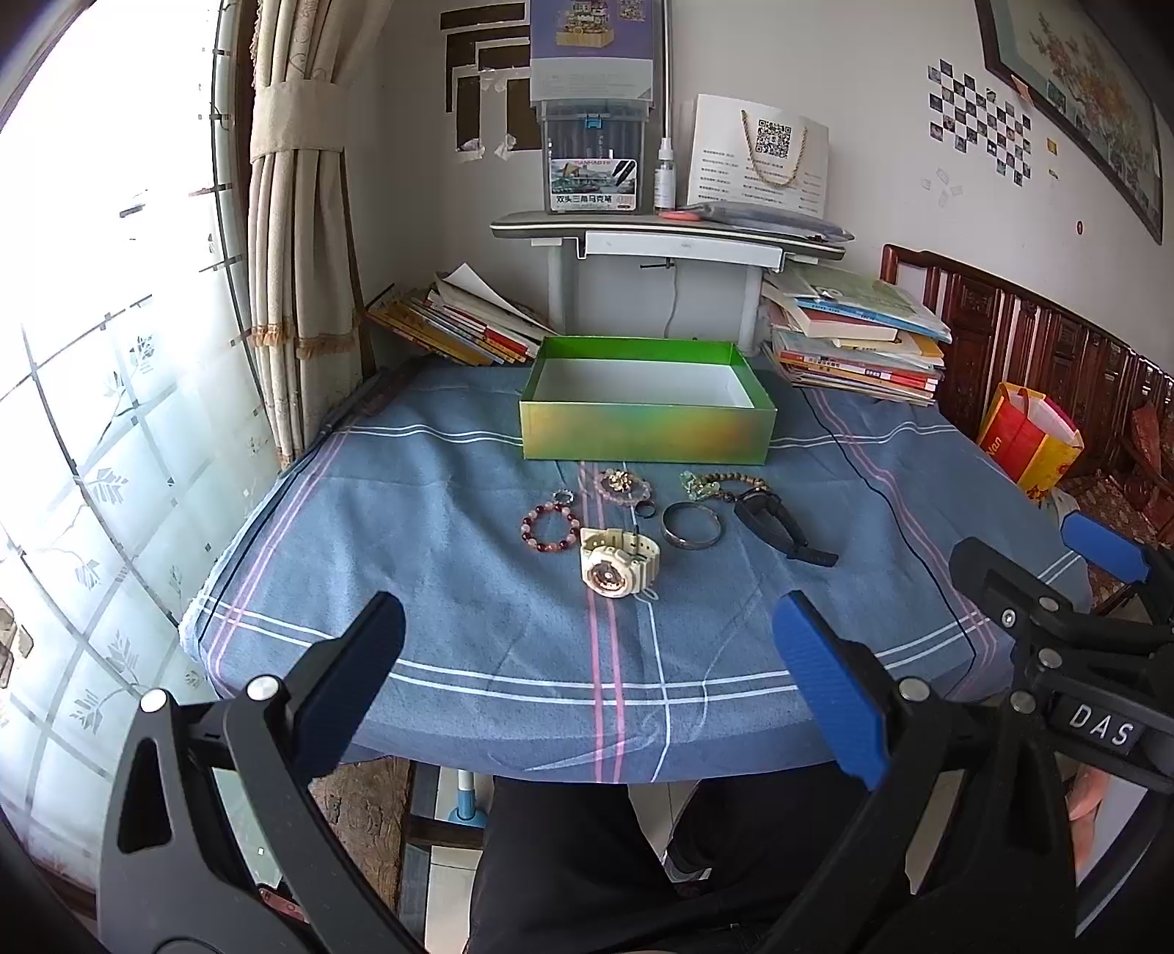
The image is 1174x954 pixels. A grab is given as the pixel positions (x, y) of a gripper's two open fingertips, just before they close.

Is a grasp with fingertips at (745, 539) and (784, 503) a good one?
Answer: Yes

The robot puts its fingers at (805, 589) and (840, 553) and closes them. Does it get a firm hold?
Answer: No

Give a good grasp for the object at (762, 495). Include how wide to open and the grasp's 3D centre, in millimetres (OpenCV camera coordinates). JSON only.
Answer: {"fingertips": [[770, 561], [809, 522]], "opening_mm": 74, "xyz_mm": [191, 70, 387]}

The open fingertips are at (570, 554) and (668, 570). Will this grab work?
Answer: Yes

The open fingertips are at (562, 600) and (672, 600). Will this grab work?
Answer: No

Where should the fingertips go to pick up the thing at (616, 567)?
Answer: [[568, 561], [670, 567]]

